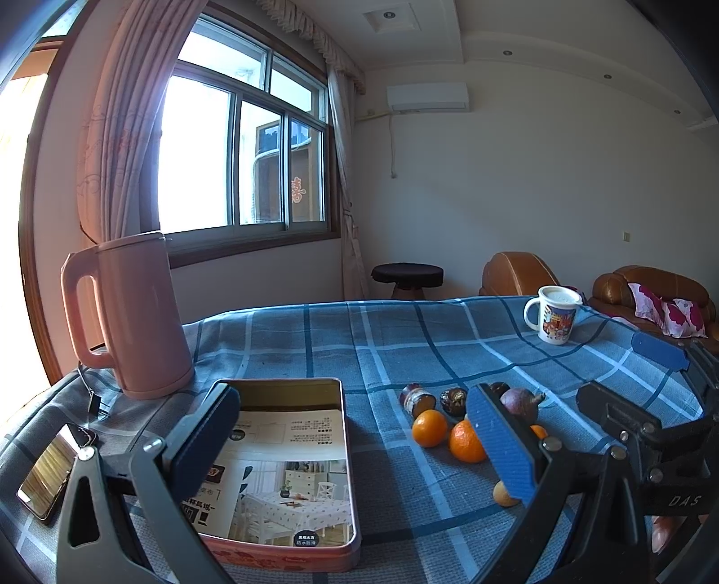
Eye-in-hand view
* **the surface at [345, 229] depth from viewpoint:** 8 feet.
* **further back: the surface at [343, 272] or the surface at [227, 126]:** The surface at [343, 272].
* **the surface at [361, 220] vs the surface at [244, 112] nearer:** The surface at [244, 112].
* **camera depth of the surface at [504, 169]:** 7 feet.
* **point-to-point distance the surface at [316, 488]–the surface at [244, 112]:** 6 feet.
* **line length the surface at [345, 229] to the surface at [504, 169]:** 5 feet.
